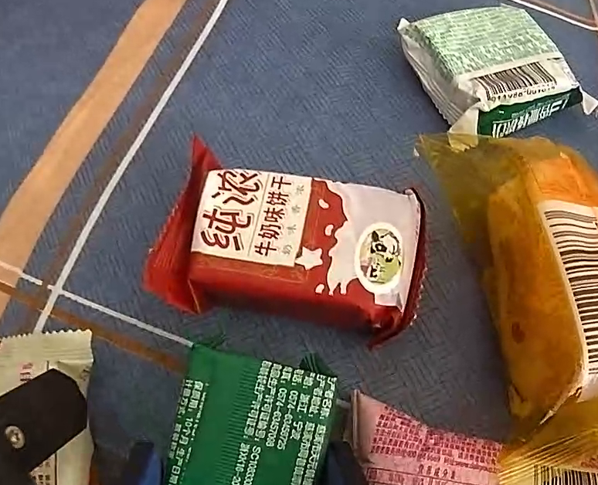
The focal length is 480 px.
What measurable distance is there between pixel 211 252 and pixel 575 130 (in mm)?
160

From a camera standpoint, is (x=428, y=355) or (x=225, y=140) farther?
(x=225, y=140)

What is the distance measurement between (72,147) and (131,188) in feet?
0.134

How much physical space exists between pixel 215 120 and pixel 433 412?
133 mm

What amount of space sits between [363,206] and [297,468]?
7.4 centimetres

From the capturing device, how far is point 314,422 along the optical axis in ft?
0.352

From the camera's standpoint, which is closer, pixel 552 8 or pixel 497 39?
pixel 497 39

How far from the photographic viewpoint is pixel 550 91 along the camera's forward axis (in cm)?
15.9

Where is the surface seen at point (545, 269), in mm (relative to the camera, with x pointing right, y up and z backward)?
(62, -4, -108)

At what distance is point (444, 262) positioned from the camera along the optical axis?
0.502ft

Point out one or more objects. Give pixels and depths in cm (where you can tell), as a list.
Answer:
- pale green pack (482, 49): 16.8 cm
- red biscuit pack (289, 250): 13.2 cm
- green packet (245, 482): 9.7 cm
- pink packet (429, 464): 9.7 cm
- yellow cake (559, 280): 10.3 cm
- white packet (18, 372)

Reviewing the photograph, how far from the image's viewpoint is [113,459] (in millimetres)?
128

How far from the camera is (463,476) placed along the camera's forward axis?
9.4 centimetres

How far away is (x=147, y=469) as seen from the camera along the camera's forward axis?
0.089m

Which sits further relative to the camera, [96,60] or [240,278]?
[96,60]

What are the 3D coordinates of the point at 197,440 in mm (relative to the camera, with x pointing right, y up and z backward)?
(-23, -46, -102)

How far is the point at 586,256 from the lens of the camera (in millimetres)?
104

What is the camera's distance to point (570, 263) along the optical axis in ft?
0.338
